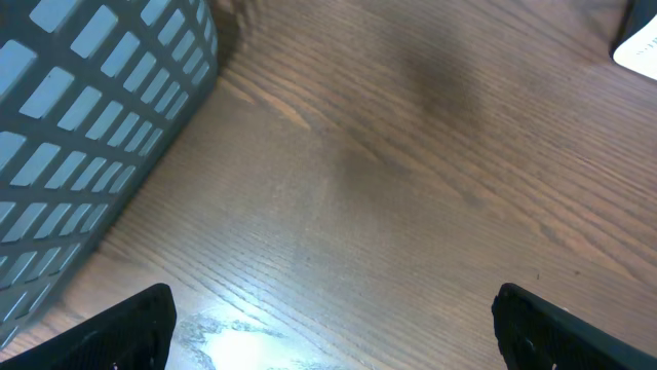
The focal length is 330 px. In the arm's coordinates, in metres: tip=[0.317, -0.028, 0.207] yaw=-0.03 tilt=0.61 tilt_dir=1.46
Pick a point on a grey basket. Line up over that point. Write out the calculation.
Grey basket: at (108, 62)
Spot straight below the gripper: (316, 258)
Offset right in the image ≈ -0.115 m
Offset up in the image ≈ 0.111 m
Image right, in the arm's axes = (cos(yaw), sin(yaw)) = (cos(-0.03), sin(-0.03)) = (1.000, -0.030)
Image up, in the arm's axes = (-sin(yaw), cos(yaw)) = (0.030, 1.000)
Move = offset right · image right + offset up · image up = -0.115 · (1.000, -0.030) + 0.111 · (0.030, 1.000) = (-0.112, 0.114) m
Target = tip + move = (0.317, -0.028) + (-0.112, 0.114) = (0.205, 0.086) m
Length of the move = √((-0.112)² + 0.114²) = 0.160 m
Lined up before moving (within 0.02 m)? 0.160 ≥ 0.02, so no
